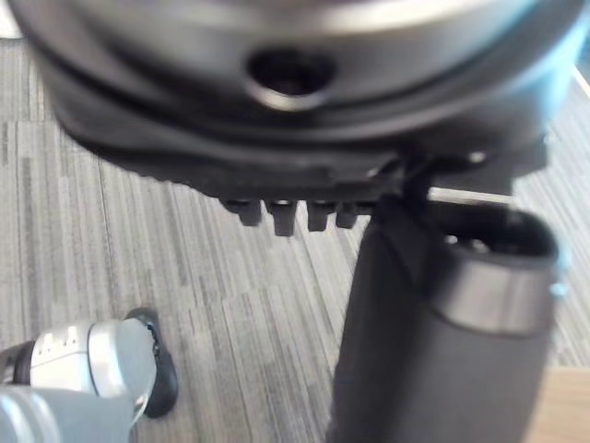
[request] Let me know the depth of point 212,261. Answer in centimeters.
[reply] 59.1 cm
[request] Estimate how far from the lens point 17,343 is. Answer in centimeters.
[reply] 44.5 cm
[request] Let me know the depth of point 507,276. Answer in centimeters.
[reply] 3.8 cm
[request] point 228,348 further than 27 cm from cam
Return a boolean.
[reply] True
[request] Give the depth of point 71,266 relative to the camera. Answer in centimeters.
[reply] 50.2 cm
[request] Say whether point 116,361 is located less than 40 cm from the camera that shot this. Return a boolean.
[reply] True
